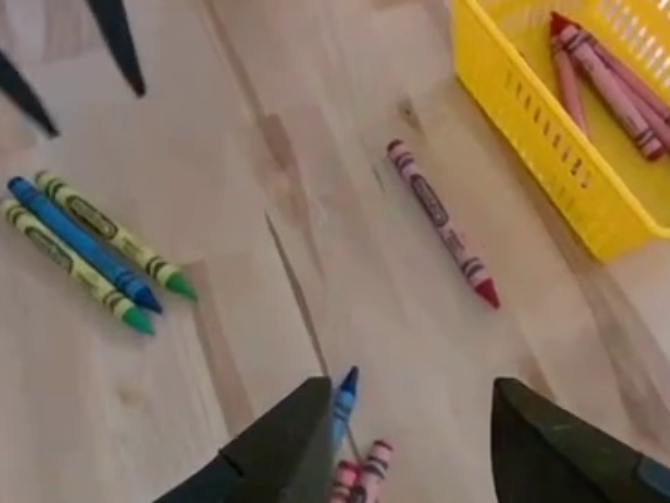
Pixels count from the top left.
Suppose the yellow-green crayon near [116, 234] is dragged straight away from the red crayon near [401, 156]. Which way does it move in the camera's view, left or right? left
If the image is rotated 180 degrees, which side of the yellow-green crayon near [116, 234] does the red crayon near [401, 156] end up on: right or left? left
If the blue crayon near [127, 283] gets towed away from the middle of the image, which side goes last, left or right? right
